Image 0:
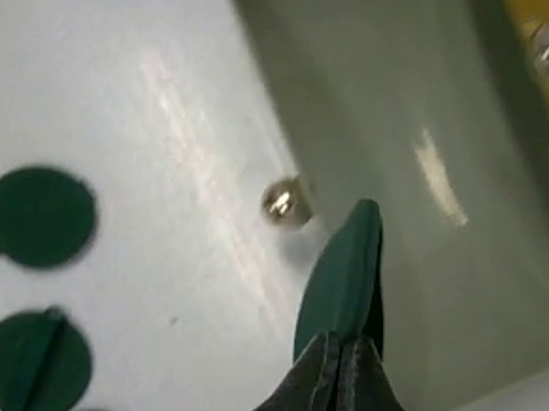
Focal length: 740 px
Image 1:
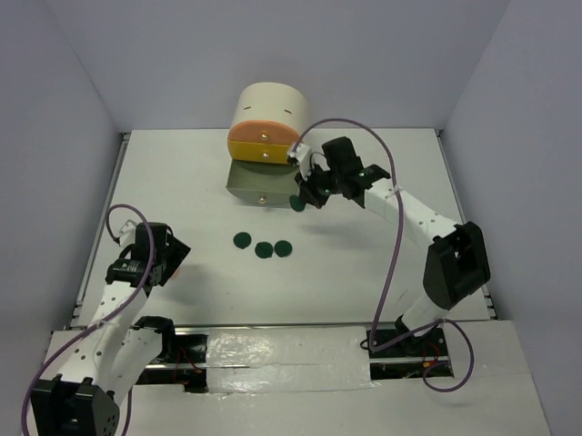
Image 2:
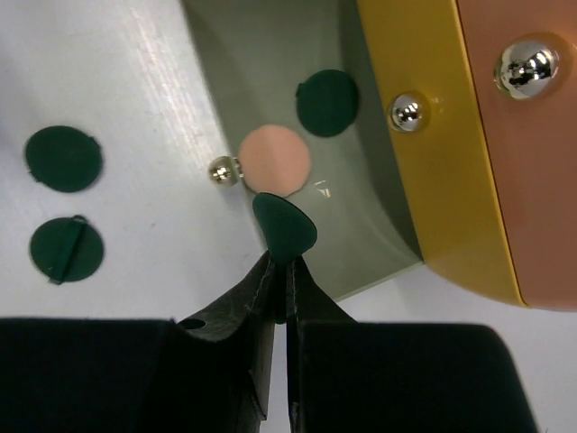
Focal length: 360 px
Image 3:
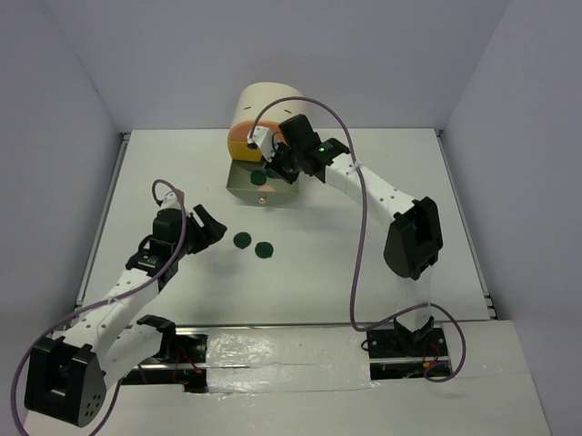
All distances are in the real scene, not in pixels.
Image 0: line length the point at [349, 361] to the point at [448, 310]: 21.5 cm.
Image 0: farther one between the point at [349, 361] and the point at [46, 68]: The point at [46, 68].
